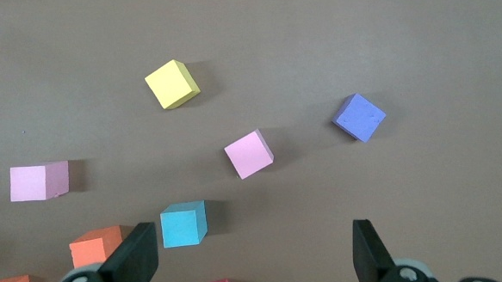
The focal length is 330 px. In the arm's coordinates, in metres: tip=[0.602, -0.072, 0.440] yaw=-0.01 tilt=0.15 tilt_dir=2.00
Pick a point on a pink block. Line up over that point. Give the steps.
Pink block: at (250, 154)
Spot straight below the gripper: (285, 141)
Offset right in the picture ~ -0.056 m
Offset up in the picture ~ -0.016 m
Picture right, in the arm's axes = (cos(yaw), sin(yaw)) = (cos(-0.01), sin(-0.01)) = (1.000, -0.010)
Picture up, in the arm's axes = (-sin(yaw), cos(yaw)) = (0.010, 1.000)
Move = offset right * picture right + offset up * picture up = -0.056 * (1.000, -0.010) + (-0.016) * (0.010, 1.000) = (-0.056, -0.015) m
Target = tip + move = (0.602, -0.072) + (-0.056, -0.015) = (0.546, -0.087) m
Length of the move = sqrt((-0.056)**2 + (-0.015)**2) = 0.058 m
Lined up before moving (within 0.02 m)? 0.058 >= 0.02, so no
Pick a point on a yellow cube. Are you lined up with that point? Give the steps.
Yellow cube: at (170, 82)
Spot straight below the gripper: (285, 141)
Offset right in the picture ~ -0.188 m
Offset up in the picture ~ 0.104 m
Picture right, in the arm's axes = (cos(yaw), sin(yaw)) = (cos(-0.01), sin(-0.01)) = (1.000, -0.010)
Picture up, in the arm's axes = (-sin(yaw), cos(yaw)) = (0.010, 1.000)
Move = offset right * picture right + offset up * picture up = -0.188 * (1.000, -0.010) + 0.104 * (0.010, 1.000) = (-0.187, 0.106) m
Target = tip + move = (0.602, -0.072) + (-0.187, 0.106) = (0.415, 0.034) m
Length of the move = sqrt((-0.187)**2 + 0.106**2) = 0.215 m
Lined up (within 0.02 m)? 0.215 >= 0.02, so no
